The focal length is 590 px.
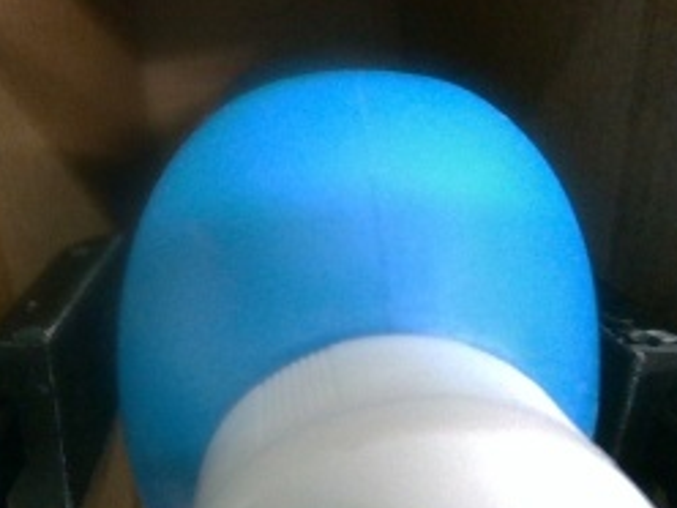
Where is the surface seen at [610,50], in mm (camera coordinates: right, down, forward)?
(39, -30, 93)

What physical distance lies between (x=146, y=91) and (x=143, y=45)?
0.050 feet

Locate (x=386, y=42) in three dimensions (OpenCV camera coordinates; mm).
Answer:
(16, -73, 210)

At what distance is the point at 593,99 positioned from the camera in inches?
3.88

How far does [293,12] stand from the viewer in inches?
7.96

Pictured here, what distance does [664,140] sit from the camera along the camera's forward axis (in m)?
0.085

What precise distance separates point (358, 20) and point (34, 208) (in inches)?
6.00

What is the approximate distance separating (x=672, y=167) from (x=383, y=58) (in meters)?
0.142

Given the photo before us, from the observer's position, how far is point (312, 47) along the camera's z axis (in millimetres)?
207

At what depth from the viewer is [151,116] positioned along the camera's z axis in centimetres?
19.8

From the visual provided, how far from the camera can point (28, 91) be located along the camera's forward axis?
0.092 m

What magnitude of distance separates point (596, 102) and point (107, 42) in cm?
11.5

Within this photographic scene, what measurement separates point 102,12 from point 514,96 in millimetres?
100

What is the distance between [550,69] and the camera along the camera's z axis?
111mm

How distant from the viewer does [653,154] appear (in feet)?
0.284

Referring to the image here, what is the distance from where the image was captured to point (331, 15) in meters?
0.205

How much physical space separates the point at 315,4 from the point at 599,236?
5.50 inches

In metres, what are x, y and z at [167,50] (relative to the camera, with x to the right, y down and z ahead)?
(-0.059, -0.071, 0.198)
